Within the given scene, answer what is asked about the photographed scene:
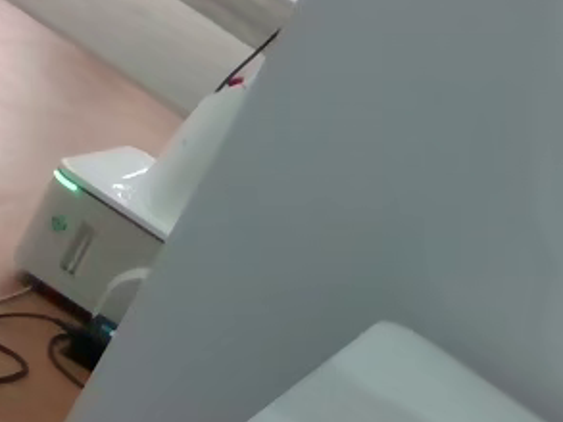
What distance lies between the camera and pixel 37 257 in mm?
2291

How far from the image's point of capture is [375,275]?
2.614ft

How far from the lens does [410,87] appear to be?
0.771m

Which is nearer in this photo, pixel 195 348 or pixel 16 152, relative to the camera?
pixel 195 348

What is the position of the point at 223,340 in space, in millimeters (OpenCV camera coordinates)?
(-42, 94, 847)

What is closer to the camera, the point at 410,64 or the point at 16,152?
the point at 410,64

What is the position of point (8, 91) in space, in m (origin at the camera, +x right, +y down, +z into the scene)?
(-0.723, -0.315, 3.259)

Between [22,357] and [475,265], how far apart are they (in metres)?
1.434

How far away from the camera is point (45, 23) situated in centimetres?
401.4

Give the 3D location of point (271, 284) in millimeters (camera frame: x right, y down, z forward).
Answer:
(-7, 52, 827)

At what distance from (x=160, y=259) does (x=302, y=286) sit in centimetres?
11.3

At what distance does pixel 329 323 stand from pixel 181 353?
12.0 centimetres

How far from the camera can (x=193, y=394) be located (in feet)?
2.831

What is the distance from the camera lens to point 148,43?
442.7 centimetres

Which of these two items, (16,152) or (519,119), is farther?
(16,152)

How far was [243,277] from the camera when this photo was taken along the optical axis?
83.5 cm

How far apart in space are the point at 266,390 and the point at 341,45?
0.825 feet

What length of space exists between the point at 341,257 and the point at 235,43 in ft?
14.188

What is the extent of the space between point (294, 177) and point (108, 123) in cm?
272.6

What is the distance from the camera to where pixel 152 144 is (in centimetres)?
352.9

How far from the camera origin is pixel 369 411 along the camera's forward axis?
0.608m
